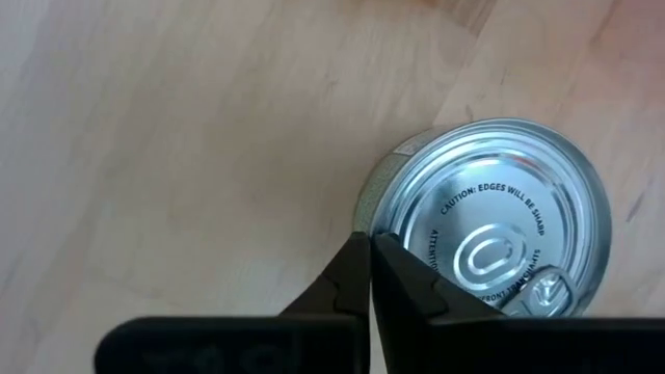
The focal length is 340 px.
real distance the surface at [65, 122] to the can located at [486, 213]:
14.6 cm.
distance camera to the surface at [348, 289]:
6.7 cm.
